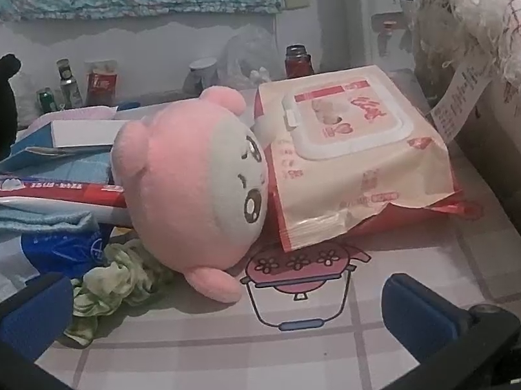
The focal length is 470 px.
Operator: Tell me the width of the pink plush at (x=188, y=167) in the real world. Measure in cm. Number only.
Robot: 7.8
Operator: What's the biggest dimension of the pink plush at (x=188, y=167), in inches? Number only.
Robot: 4.5
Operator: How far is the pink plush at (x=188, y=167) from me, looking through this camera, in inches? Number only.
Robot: 9.4
